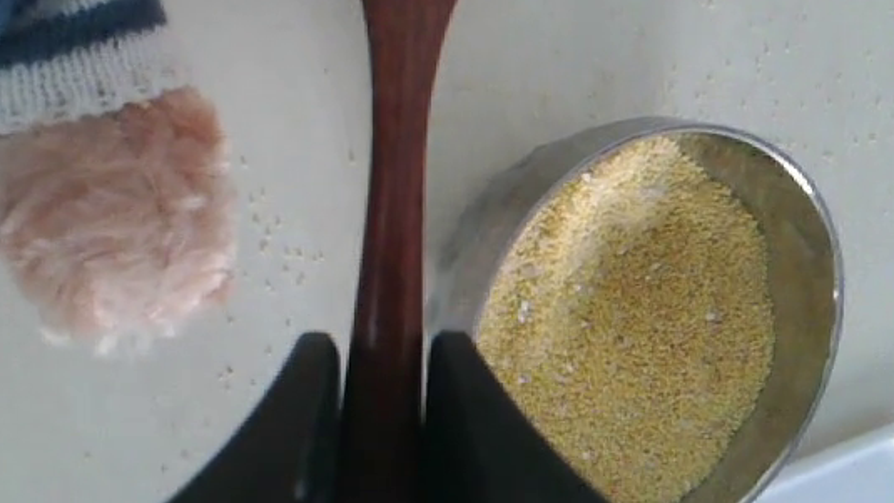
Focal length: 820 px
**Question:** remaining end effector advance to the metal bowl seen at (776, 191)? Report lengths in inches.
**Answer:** Something like 5.4 inches.

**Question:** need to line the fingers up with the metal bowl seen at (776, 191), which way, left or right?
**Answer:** The answer is right.

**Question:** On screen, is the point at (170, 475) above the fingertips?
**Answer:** No.

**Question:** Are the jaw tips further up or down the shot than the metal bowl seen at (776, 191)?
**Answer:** The jaw tips are further down in the shot.

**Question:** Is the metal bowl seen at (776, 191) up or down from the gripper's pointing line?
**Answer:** It's down in the gripper's frame.

